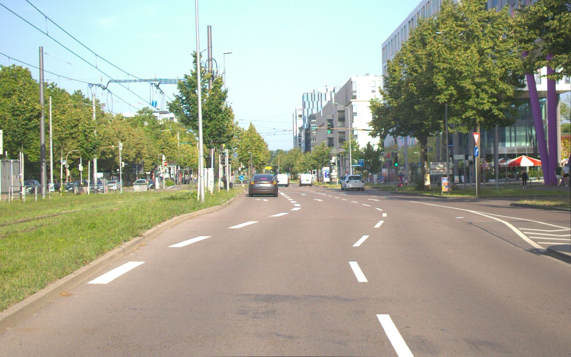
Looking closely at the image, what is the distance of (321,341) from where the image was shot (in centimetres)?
891

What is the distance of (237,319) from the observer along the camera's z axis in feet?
32.7

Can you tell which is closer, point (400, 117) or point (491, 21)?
point (491, 21)

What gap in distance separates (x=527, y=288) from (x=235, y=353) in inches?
219

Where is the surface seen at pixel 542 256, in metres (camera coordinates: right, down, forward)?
(4.39, 1.37, 17.26)

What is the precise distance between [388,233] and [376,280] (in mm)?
9156

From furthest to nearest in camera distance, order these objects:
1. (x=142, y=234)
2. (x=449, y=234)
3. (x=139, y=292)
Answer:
(x=449, y=234), (x=142, y=234), (x=139, y=292)

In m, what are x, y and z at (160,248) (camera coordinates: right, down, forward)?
(-2.24, 1.33, 18.62)

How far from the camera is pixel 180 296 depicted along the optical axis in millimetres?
11786

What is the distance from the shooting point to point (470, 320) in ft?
32.7

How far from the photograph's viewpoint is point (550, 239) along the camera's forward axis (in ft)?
68.7

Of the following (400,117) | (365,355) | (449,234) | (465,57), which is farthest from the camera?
(400,117)

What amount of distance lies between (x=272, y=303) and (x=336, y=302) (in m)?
0.72

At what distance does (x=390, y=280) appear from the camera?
13.6 meters

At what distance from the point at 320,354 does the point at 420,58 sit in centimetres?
6127

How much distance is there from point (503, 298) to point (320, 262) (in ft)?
15.7

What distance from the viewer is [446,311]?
424 inches

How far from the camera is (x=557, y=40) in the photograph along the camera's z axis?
3988cm

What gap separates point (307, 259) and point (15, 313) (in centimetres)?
753

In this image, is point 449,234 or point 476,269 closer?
point 476,269

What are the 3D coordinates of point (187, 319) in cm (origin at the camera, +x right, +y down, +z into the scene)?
(-95, 142, 1008)

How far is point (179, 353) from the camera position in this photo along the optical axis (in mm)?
8219

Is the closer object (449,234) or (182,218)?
(449,234)
